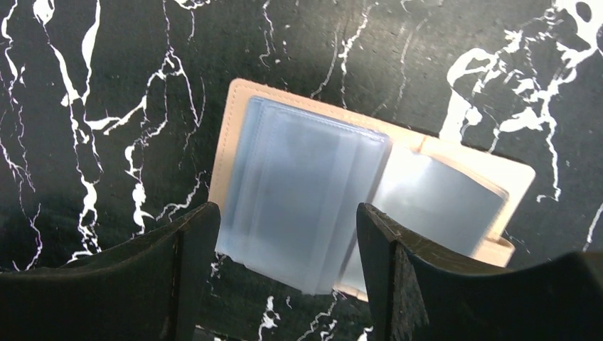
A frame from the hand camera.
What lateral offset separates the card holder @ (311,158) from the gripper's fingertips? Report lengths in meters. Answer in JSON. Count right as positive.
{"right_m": 0.013}
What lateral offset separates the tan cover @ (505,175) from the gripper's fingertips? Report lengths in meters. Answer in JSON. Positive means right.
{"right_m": 0.112}
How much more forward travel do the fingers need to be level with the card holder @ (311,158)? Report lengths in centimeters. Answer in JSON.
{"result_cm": 2.9}
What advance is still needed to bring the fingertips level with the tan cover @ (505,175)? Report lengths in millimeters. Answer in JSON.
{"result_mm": 16}
